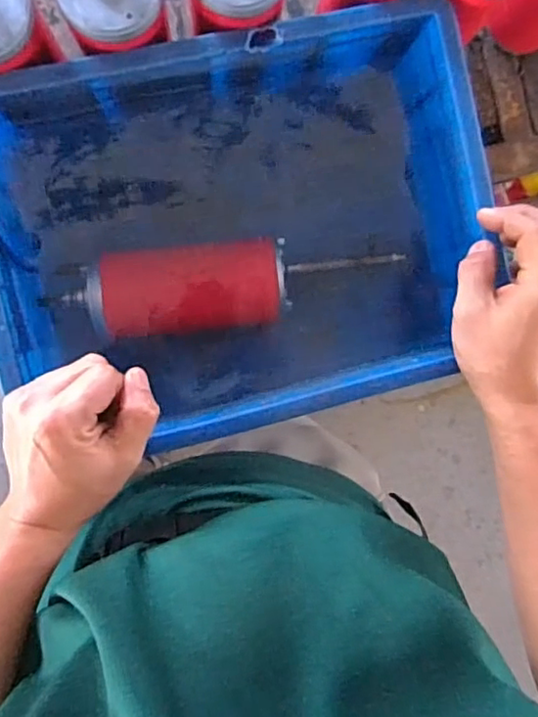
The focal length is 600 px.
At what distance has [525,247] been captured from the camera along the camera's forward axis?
413 mm

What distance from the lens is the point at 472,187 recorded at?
1.530ft

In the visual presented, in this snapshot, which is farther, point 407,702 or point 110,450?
point 110,450

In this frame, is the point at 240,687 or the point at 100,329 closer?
the point at 240,687

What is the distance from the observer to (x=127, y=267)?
50.4 cm

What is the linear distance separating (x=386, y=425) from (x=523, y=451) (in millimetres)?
982

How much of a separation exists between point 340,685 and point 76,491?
204mm

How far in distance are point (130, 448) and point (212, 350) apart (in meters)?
0.183

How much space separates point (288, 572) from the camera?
0.340m

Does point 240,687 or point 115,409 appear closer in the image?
point 240,687

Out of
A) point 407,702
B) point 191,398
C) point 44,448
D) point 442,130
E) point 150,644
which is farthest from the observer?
point 191,398

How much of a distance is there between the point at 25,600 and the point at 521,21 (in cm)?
65.2

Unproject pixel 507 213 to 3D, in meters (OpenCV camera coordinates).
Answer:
(0.175, -0.107, 0.429)

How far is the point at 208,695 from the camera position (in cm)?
26.7

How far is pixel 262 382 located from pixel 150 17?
1.061ft

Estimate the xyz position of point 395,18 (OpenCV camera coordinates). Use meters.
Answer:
(0.098, -0.265, 0.444)

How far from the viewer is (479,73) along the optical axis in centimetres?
59.9

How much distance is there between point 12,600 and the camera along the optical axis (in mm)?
380

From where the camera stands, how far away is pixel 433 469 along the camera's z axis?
1402 mm

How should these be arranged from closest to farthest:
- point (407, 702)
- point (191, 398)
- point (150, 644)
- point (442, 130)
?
point (407, 702) → point (150, 644) → point (442, 130) → point (191, 398)

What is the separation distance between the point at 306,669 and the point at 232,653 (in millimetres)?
39

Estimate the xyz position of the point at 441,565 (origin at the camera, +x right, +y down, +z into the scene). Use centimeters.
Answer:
(13.1, 15.6, 46.2)

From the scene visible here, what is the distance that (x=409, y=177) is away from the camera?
1.857 ft
